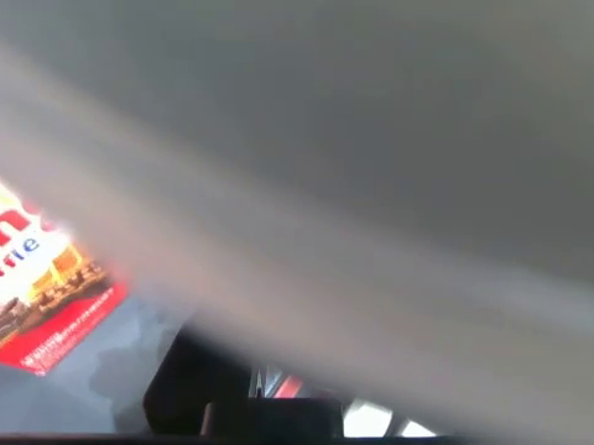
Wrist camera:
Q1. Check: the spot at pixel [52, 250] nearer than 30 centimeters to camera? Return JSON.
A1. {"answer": true}

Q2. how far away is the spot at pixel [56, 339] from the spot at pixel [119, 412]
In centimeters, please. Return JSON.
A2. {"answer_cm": 5.2}

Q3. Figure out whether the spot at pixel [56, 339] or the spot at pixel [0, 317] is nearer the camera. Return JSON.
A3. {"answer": "spot at pixel [0, 317]"}

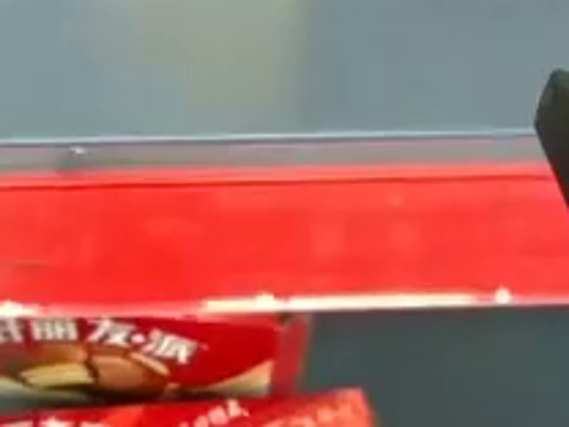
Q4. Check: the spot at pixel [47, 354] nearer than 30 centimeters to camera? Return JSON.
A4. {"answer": false}

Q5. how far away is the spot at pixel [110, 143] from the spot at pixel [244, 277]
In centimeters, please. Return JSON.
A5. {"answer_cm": 5.3}

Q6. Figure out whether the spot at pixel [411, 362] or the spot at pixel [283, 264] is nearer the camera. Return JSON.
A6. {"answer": "spot at pixel [283, 264]"}

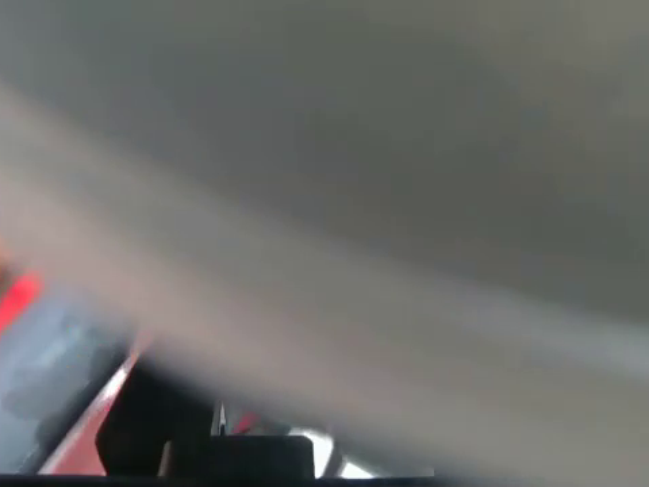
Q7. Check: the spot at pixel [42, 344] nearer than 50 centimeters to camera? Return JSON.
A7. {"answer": true}

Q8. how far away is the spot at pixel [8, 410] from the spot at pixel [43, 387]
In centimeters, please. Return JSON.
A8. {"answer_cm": 1.9}

